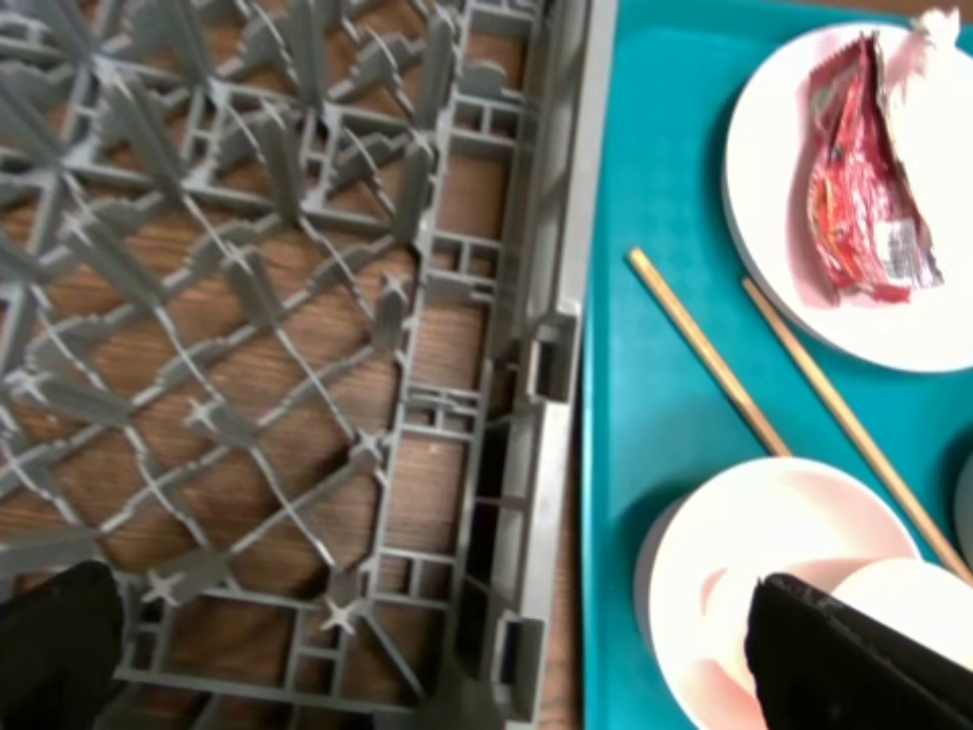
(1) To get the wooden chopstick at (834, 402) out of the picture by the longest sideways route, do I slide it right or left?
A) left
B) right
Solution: A
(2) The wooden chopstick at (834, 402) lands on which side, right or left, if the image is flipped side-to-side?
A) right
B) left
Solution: B
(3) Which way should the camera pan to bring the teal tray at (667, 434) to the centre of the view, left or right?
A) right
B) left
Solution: A
